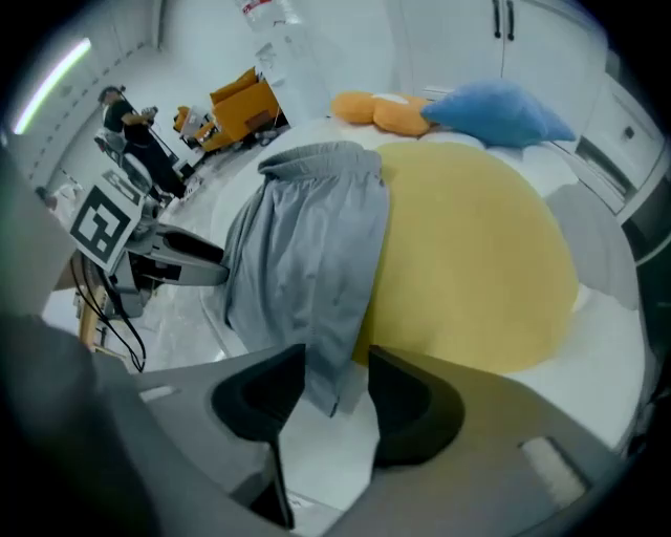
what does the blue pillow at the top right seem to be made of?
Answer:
soft plush fabric
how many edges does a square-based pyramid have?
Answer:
A square-based pyramid has eight edges.
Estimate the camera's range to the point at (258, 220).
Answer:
About 18.6 centimetres.
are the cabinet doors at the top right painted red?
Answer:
no, they're white
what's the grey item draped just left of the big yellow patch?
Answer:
a pair of shorts
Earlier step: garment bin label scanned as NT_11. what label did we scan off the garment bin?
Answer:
The garment bin label was scanned as NT_11.
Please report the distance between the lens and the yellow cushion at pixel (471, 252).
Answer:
The camera is 10.2 centimetres from the yellow cushion at pixel (471, 252).
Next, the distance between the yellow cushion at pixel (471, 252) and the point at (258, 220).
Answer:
Straight line: 22.6 centimetres.
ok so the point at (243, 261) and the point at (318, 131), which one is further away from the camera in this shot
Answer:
That's the point at (318, 131).
